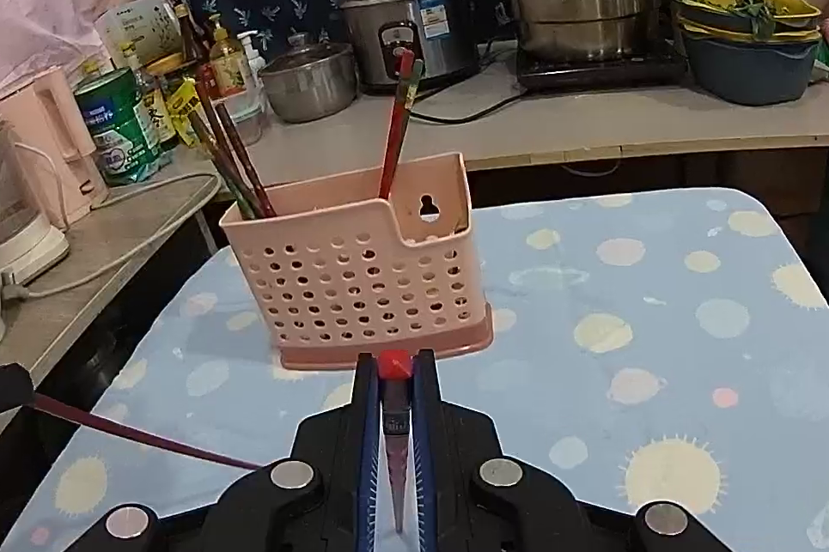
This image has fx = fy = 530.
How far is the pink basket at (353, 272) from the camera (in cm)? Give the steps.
Actual size ≈ 17.9 cm
Edges: (251, 289), (475, 249)
Size in pixels = √((475 - 251)² + (289 - 249)²) = 228 px
Distance = focal length · actual size / size in pixels = 530 · 17.9 / 228 = 41.6 cm
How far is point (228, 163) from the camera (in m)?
0.416
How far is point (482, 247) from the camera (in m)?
0.545
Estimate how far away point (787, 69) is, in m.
0.576
